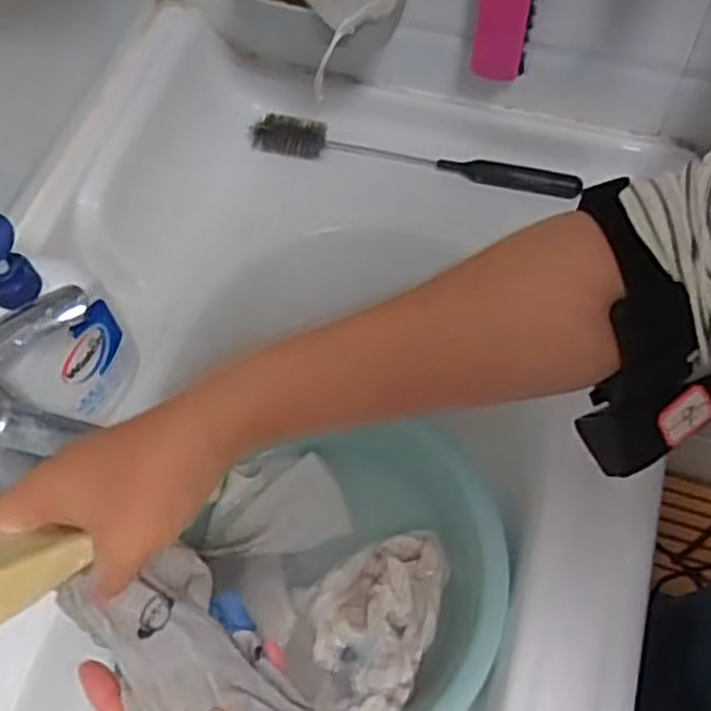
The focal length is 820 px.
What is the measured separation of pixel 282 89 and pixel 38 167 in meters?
0.23

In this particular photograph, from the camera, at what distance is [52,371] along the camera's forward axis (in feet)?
1.79

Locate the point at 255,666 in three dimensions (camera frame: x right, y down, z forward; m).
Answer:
(-0.046, 0.143, 0.387)

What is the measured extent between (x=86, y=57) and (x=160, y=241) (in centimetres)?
15.9

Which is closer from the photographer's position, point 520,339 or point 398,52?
point 520,339

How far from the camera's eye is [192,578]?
0.41 metres

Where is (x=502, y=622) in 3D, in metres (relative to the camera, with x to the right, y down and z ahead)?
(0.102, 0.184, 0.578)

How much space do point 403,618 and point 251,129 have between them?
16.85 inches

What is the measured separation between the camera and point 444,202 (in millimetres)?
712

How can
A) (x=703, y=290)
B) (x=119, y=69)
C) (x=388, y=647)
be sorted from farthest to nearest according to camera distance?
1. (x=119, y=69)
2. (x=388, y=647)
3. (x=703, y=290)

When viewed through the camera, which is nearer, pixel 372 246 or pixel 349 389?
pixel 349 389

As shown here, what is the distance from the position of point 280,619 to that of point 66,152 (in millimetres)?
395

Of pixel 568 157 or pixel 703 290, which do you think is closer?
pixel 703 290

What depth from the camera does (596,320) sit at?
338 millimetres

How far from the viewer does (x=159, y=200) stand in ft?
2.21

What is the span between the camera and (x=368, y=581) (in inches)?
25.07

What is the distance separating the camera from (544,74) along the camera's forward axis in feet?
2.16

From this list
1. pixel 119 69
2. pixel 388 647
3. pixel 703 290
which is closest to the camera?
pixel 703 290

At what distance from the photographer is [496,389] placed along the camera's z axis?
357mm

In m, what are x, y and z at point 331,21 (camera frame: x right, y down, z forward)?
(-0.016, -0.221, 0.536)

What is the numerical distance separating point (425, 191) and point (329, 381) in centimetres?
41.0

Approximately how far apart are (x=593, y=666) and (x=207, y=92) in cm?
54.7

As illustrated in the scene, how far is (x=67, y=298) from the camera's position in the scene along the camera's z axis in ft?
1.53
